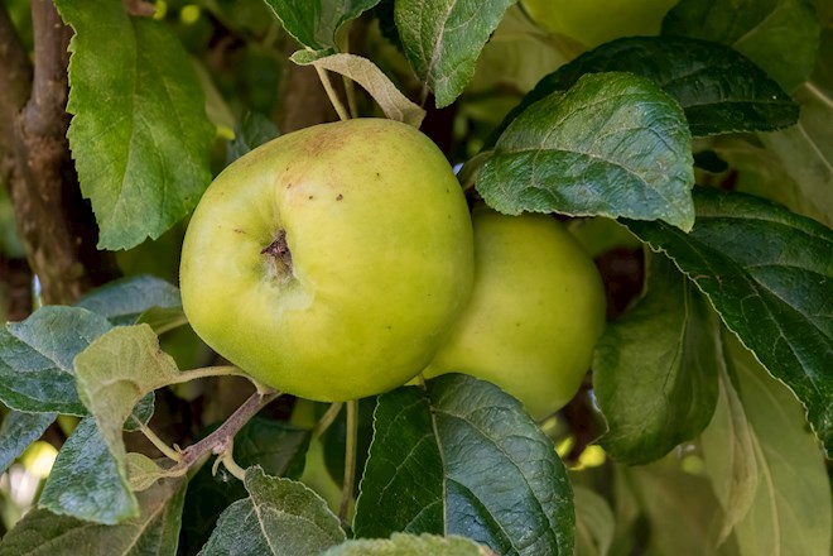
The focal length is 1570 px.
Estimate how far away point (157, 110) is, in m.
0.484
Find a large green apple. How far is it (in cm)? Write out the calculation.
Pixel: (330, 258)
Edges: (198, 334), (458, 187)
Size in pixels = √((458 − 198)² + (334 − 187)²) = 299 px
Physical size ≈ 7.6 cm
Depth = focal length × physical size / size in pixels = 1570 × 7.6 / 299 = 39.9 cm
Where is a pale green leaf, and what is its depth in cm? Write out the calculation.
Pixel: (371, 85)
Edges: (302, 52), (422, 118)
Size in pixels = √((422 − 302)² + (118 − 52)²) = 137 px
Physical size ≈ 3.7 cm
Depth = focal length × physical size / size in pixels = 1570 × 3.7 / 137 = 42.4 cm
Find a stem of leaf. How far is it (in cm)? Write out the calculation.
Pixel: (350, 458)
Edges: (342, 521), (355, 399)
Size in pixels = √((355 − 342)² + (521 − 399)²) = 123 px
Physical size ≈ 3.8 cm
Depth = focal length × physical size / size in pixels = 1570 × 3.8 / 123 = 48.5 cm
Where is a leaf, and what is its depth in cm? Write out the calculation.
Pixel: (687, 80)
Edges: (548, 75), (798, 108)
Size in pixels = √((798 − 548)² + (108 − 75)²) = 252 px
Physical size ≈ 7.4 cm
Depth = focal length × physical size / size in pixels = 1570 × 7.4 / 252 = 46.1 cm
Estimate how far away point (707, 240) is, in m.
0.432
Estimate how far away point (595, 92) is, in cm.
40.2
